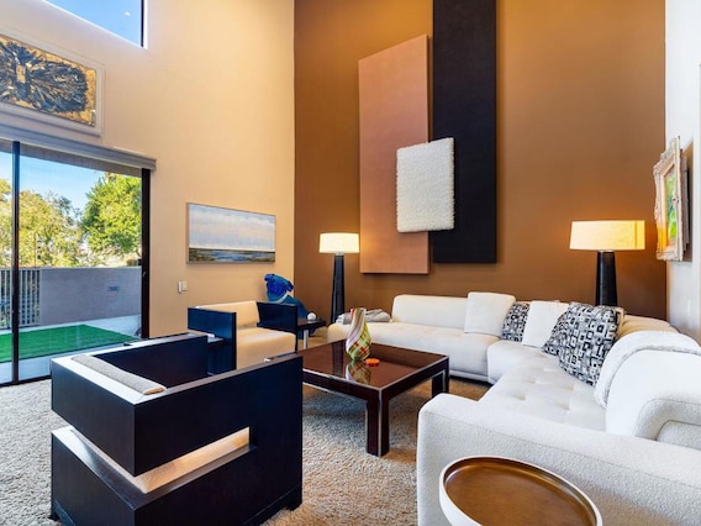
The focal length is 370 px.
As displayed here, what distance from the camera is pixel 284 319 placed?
3961 millimetres

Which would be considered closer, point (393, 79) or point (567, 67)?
point (567, 67)

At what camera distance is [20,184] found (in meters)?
3.27

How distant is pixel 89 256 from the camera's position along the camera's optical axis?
371cm

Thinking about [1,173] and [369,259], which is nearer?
[1,173]

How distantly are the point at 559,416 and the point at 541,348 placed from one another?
4.96ft

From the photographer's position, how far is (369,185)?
200 inches

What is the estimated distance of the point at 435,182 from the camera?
14.7 feet

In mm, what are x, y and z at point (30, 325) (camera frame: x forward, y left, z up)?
(3316, 2950, -574)

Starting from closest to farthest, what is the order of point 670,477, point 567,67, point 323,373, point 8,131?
point 670,477 < point 323,373 < point 8,131 < point 567,67

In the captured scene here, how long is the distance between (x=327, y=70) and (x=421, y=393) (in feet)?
15.7

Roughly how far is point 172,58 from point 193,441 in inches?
180

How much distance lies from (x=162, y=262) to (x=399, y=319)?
2.82 metres

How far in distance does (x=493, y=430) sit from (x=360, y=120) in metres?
4.76

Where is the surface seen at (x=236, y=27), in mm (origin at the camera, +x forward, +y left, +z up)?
(5069, 1575, 3233)

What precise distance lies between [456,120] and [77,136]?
13.2 feet

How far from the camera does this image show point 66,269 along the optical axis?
3543 millimetres

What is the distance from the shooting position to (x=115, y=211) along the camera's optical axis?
154 inches

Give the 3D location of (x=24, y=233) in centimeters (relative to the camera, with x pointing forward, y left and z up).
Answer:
(329, 299, 26)

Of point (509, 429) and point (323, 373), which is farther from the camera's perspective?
point (323, 373)

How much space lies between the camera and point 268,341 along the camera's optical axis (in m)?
3.51

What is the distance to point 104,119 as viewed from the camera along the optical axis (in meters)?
3.68

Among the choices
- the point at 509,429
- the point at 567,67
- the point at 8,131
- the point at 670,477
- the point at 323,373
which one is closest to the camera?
the point at 670,477
